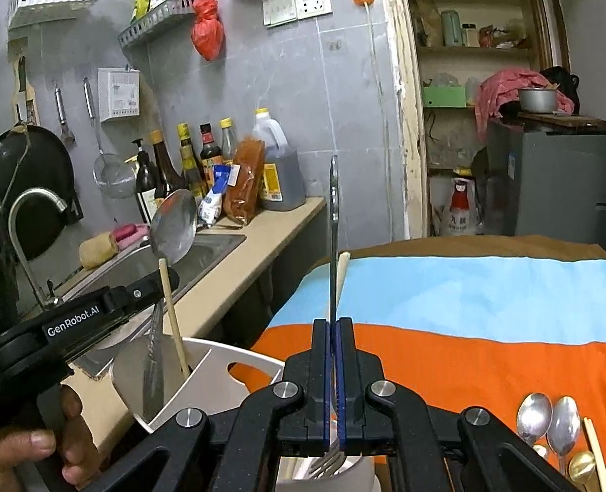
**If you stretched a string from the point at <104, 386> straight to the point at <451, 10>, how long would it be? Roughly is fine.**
2236 mm

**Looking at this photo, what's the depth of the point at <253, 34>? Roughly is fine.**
642 mm

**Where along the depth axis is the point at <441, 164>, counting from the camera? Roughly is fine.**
1763 mm

